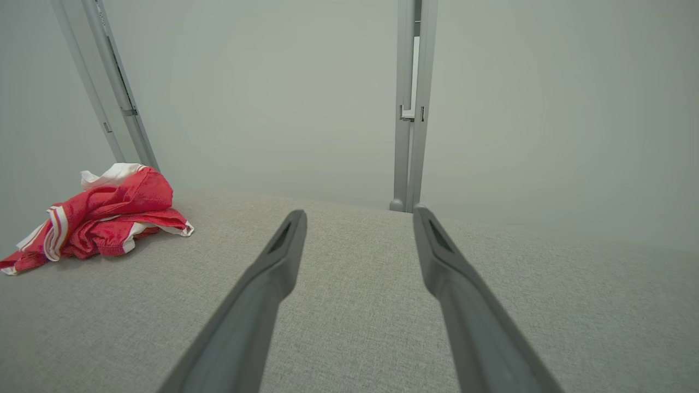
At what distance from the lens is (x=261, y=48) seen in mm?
730

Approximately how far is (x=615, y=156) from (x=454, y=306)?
0.719 meters

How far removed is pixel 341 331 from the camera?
0.258 metres

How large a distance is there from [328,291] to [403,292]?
8.4cm

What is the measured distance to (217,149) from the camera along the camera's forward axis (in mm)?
943

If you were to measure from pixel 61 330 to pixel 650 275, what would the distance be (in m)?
0.686

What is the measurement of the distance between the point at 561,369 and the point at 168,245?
0.490 meters

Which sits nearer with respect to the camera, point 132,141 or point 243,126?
point 243,126

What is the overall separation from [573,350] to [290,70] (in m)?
0.778

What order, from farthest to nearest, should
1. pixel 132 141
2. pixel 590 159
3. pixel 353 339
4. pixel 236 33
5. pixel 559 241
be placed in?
pixel 132 141 → pixel 236 33 → pixel 590 159 → pixel 559 241 → pixel 353 339

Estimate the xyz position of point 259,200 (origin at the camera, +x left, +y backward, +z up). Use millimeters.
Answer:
(182, -541, -11)

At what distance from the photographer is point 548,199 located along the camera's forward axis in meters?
0.630

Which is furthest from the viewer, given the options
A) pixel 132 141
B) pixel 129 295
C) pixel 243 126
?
pixel 132 141

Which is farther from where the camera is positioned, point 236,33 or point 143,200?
point 236,33

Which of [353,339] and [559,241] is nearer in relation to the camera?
[353,339]

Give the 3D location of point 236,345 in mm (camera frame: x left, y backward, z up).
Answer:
(25, -60, -34)

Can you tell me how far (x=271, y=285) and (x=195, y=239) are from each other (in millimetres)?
398

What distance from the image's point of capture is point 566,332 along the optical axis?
0.815ft

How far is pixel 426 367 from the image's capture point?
0.741 feet

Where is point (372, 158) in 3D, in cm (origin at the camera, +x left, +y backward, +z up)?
(-6.4, -75.6, 10.5)

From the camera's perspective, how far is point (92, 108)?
2.901 feet

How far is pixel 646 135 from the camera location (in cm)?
51.2

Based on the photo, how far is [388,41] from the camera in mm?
617
